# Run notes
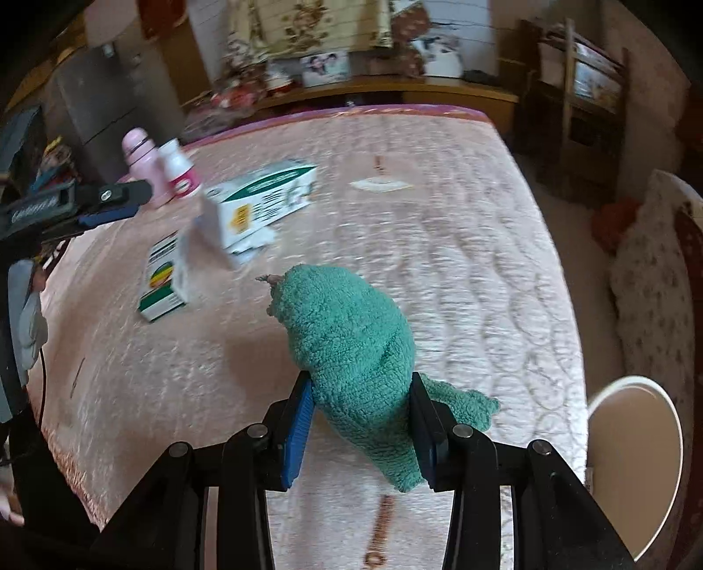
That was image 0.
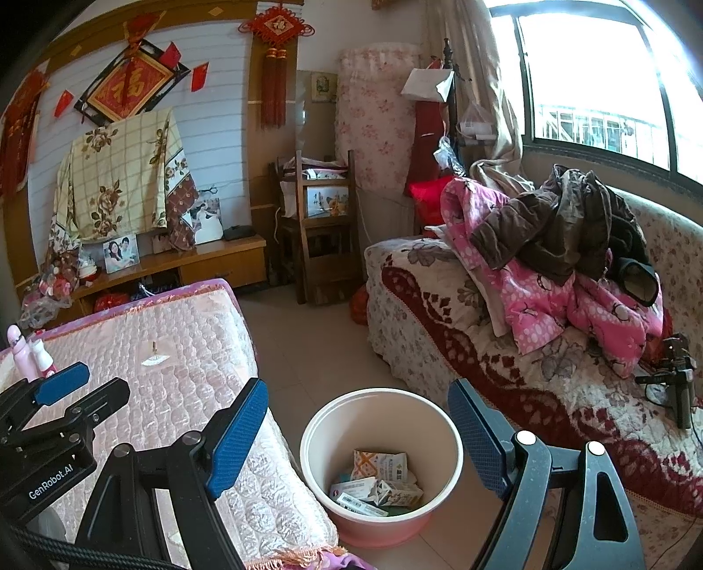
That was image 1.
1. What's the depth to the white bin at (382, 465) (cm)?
52.9 centimeters
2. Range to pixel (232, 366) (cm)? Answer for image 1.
43.3 centimeters
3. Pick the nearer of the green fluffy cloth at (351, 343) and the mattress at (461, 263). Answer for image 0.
the green fluffy cloth
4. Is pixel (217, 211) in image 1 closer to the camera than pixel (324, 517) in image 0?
nope
